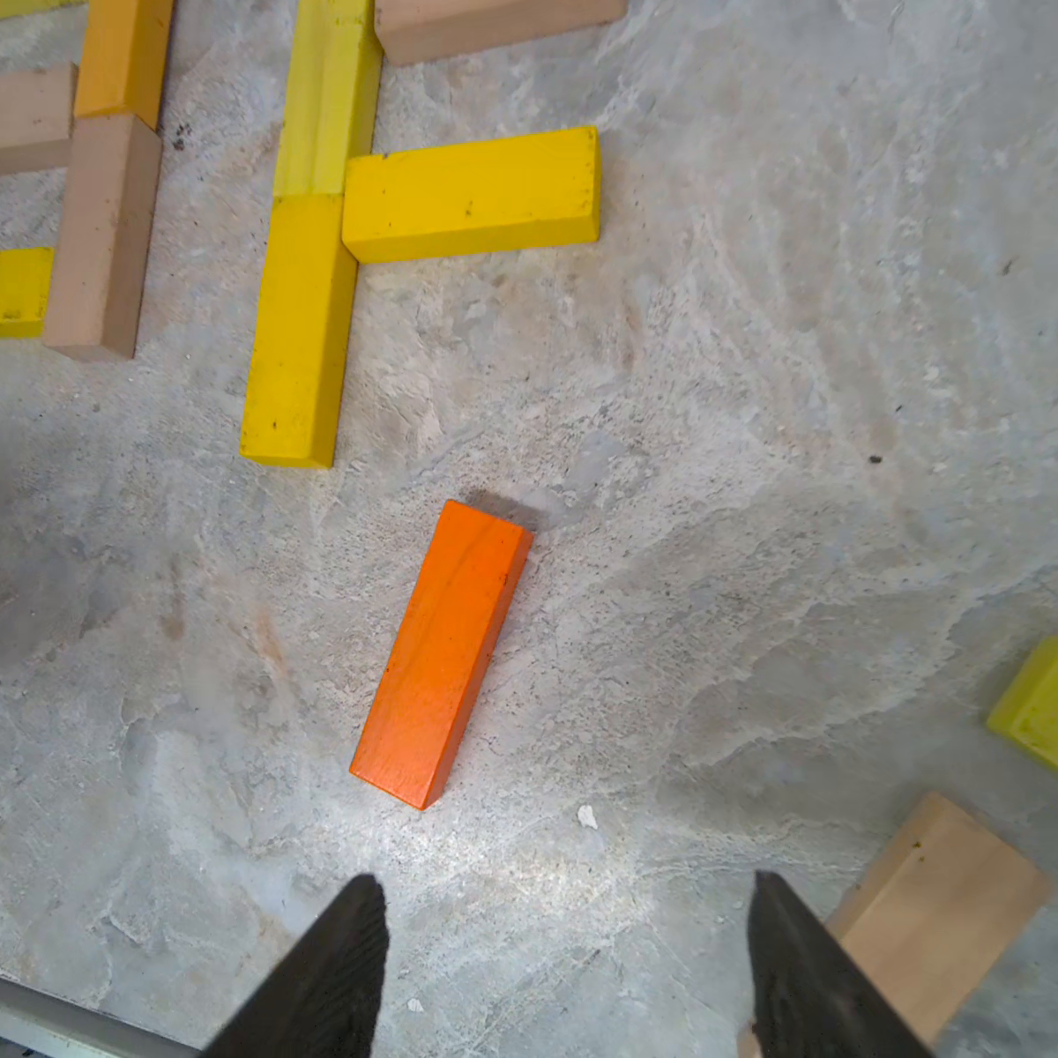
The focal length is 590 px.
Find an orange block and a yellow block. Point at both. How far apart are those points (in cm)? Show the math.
Orange block: pixel (473, 563), depth: about 19.4 cm
Yellow block: pixel (491, 196), depth: about 20.2 cm
Difference across the image: about 11.7 cm
Depth difference = 20.2 - 19.4 = 0.8 cm
Straight-line distance = sqrt(difference across the image^2 + depth difference^2) = sqrt(11.7^2 + 0.8^2) = 11.7 cm
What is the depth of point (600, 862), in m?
0.190
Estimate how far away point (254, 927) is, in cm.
21.4
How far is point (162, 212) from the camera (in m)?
0.253
